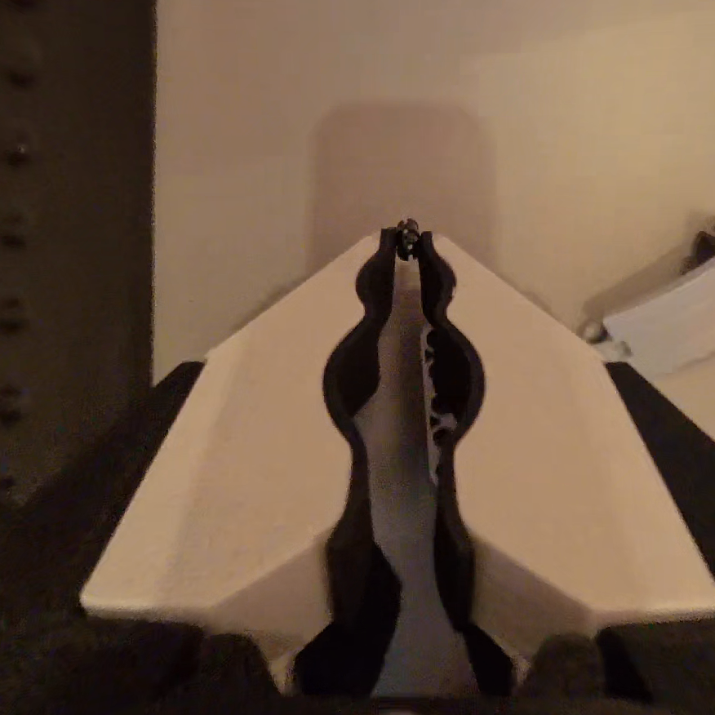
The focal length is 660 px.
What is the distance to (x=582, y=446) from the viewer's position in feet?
0.263

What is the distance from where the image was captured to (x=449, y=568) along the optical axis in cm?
7.9

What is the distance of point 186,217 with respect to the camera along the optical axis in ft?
0.602

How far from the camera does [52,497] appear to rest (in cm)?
7.8

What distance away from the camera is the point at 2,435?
16.7cm

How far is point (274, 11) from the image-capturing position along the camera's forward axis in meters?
0.181

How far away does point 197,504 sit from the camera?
7.6 cm

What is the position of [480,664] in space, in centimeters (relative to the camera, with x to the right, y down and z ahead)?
(3.1, 7.2, 16.3)

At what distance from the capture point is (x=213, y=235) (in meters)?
0.182

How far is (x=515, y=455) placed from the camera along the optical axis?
80 millimetres

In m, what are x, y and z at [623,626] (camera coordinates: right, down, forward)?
(0.026, 0.025, 0.063)
